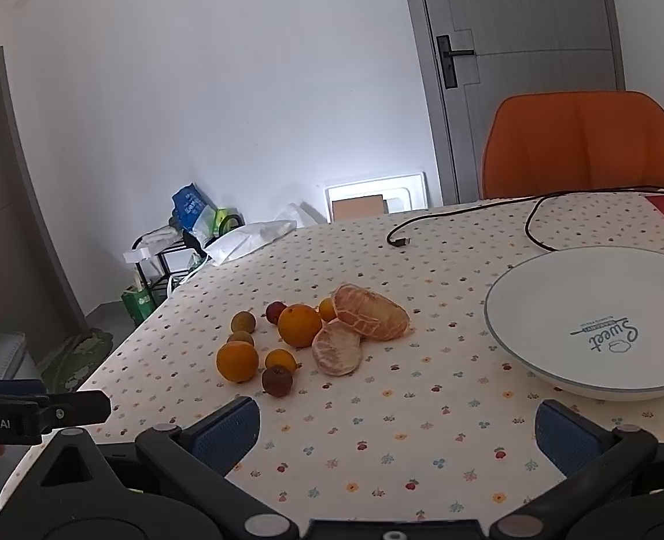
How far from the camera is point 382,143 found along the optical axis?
1.861 meters

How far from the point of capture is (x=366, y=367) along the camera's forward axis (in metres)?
0.349

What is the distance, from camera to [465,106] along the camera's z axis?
1.680 meters

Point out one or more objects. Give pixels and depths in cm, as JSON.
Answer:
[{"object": "plate", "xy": [505, 321], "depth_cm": 30.5}]

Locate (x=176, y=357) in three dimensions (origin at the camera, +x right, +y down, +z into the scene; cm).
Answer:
(-17.4, 9.3, 44.8)

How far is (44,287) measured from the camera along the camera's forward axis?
7.901ft

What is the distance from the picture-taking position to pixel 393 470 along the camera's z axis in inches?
9.51

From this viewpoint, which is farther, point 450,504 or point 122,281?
point 122,281

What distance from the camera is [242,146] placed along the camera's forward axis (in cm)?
202.3

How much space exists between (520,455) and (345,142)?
1816 mm

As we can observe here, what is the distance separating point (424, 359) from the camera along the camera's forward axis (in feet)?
1.106

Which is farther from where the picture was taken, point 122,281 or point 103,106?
point 122,281

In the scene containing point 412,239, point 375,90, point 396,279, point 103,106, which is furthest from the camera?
point 103,106

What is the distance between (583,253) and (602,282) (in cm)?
3.4

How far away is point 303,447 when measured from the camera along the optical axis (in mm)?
282

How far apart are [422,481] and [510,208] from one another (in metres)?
0.494

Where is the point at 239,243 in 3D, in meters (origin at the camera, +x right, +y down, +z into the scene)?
(-0.152, -0.044, 0.693)

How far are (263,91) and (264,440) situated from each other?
1.871m
